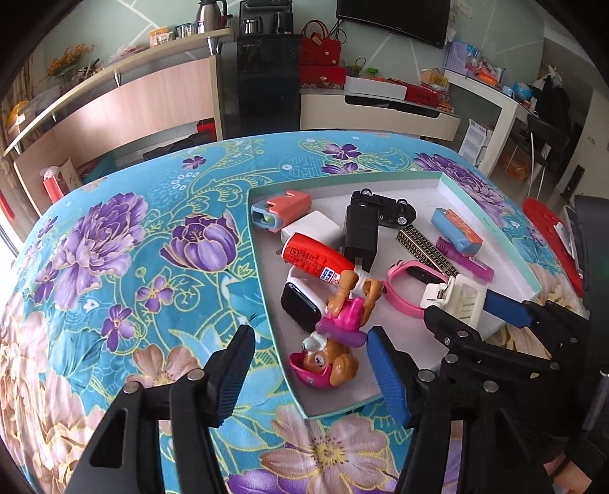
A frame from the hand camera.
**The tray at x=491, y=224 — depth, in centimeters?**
Estimated at 23.8 cm.

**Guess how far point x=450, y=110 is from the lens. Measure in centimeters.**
Estimated at 130.7 cm.

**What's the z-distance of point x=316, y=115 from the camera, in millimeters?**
Roughly 1134 mm from the viewpoint.

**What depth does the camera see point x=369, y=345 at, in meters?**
Roughly 0.111 m from the viewpoint.

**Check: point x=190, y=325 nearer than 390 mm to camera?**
yes

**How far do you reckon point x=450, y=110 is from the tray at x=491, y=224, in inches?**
roughly 73.0 in

